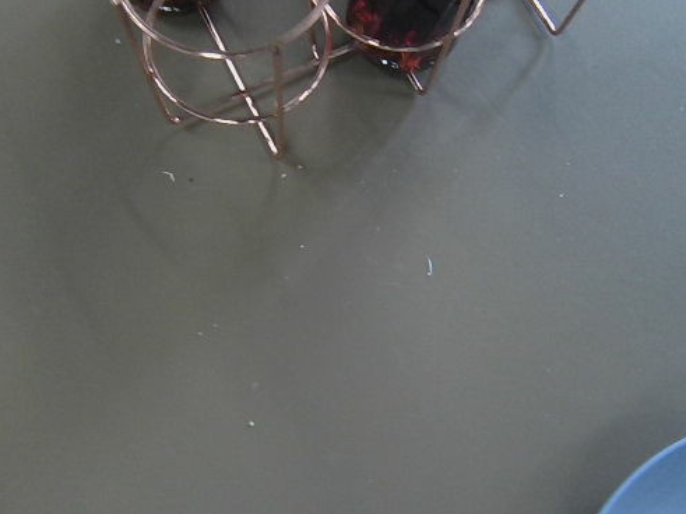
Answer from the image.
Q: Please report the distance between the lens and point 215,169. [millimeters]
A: I'd estimate 356 millimeters.
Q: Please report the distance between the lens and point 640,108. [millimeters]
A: I'd estimate 379 millimeters.
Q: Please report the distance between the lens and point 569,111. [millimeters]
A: I'd estimate 376 millimeters.
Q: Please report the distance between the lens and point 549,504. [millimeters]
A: I'd estimate 326 millimeters.
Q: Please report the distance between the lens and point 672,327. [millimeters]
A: I'd estimate 351 millimeters.
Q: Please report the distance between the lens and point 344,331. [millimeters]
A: I'd estimate 340 millimeters.
